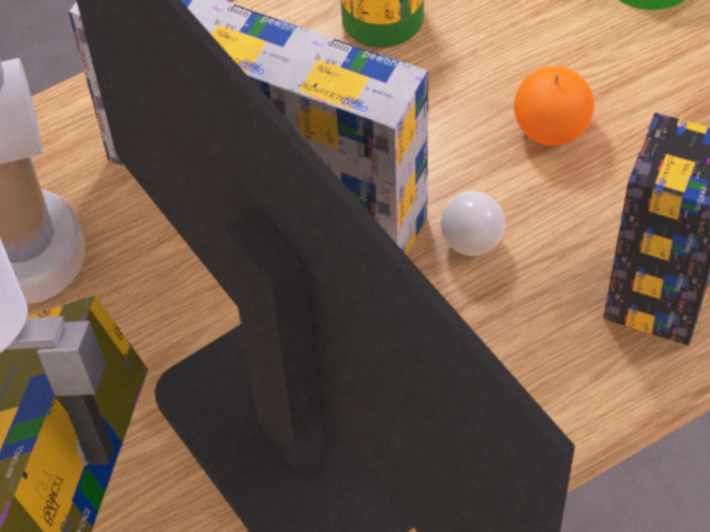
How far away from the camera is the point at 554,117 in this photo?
1.389 meters

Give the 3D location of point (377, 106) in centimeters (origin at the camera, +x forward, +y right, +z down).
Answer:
(122.1, 1.6, -11.6)

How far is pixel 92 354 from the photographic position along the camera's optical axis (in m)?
0.931

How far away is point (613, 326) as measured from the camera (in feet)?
4.394

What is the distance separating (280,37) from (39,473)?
439 mm

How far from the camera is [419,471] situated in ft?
3.538

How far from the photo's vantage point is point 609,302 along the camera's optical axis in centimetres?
131.9

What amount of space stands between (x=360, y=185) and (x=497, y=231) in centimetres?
12.7

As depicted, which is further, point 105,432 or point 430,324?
point 105,432

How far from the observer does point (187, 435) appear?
4.228 feet

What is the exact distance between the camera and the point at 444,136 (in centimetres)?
144.5

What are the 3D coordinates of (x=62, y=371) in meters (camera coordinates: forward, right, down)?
(0.923, -0.160, 0.058)

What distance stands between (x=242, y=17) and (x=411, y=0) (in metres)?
0.233

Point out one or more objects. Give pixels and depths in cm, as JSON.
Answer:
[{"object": "monitor", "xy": [312, 317], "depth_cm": 110.3}, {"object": "ball", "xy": [472, 223], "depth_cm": 133.9}, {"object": "box", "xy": [673, 226], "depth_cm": 120.6}]

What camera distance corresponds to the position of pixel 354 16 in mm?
1473

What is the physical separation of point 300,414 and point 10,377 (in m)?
0.243
